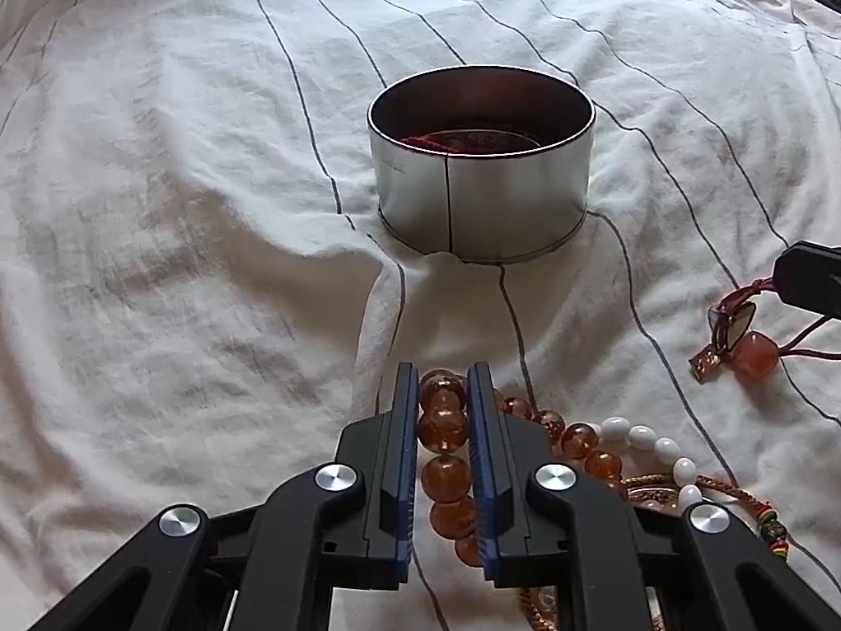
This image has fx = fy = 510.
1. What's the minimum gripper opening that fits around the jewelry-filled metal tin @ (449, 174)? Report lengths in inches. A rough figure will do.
3 in
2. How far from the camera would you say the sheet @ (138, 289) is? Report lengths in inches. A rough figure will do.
7 in
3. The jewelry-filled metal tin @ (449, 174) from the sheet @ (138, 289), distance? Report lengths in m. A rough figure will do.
0.13 m
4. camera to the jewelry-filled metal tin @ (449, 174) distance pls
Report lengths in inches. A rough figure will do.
7 in
